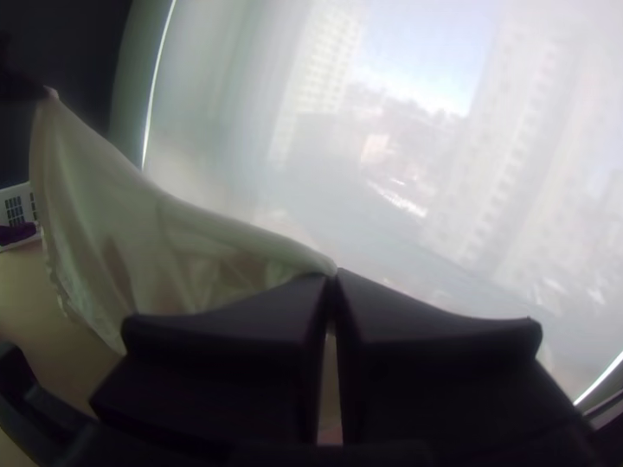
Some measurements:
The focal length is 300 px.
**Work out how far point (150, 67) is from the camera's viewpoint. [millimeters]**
1012

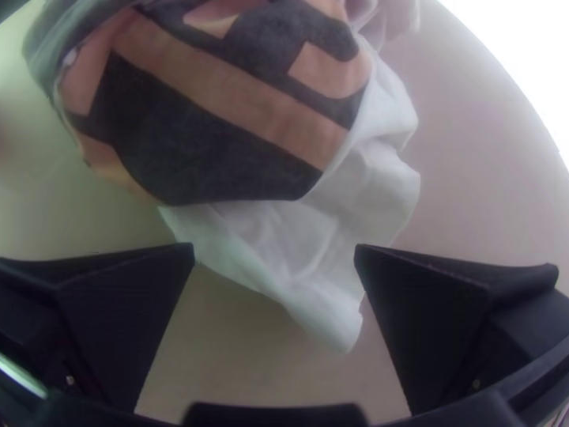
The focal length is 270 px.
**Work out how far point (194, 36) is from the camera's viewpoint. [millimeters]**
63

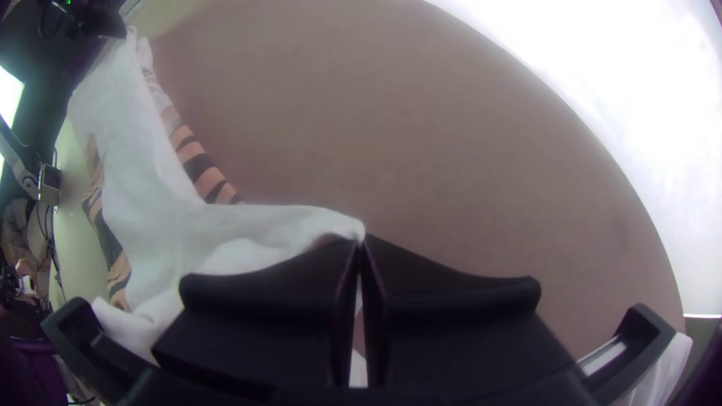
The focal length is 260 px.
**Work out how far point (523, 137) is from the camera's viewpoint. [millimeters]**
149

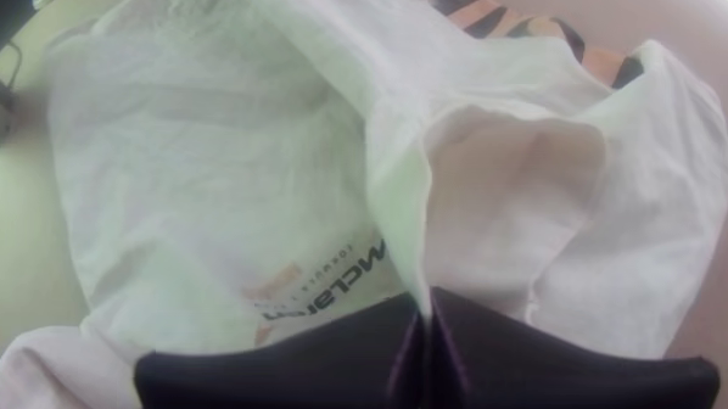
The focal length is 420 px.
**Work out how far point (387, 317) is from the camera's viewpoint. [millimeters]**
77

